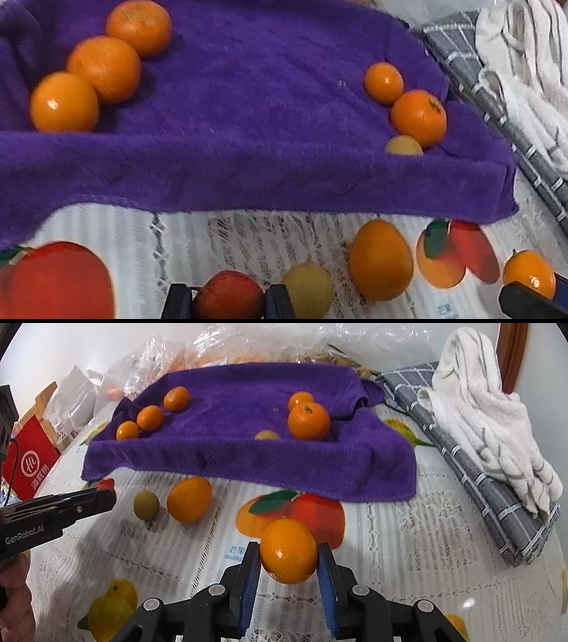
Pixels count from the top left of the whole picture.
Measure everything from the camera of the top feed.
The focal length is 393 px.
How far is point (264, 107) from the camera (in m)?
0.237
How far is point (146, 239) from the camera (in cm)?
16.6
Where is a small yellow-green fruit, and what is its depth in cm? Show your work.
Position in the image: (309, 291)
Edge pixels: (299, 263), (322, 317)
Apparent size = sqrt((322 - 299)^2 + (317 - 263)^2) = 59 px
True size ≈ 2.4 cm
Distance = focal length * true size / apparent size = 393 * 2.4 / 59 = 16.0 cm
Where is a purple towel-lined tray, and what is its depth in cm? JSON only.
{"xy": [233, 163], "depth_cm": 16.4}
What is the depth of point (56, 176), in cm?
14.6
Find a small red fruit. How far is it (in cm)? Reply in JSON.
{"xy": [228, 306], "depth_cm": 11.4}
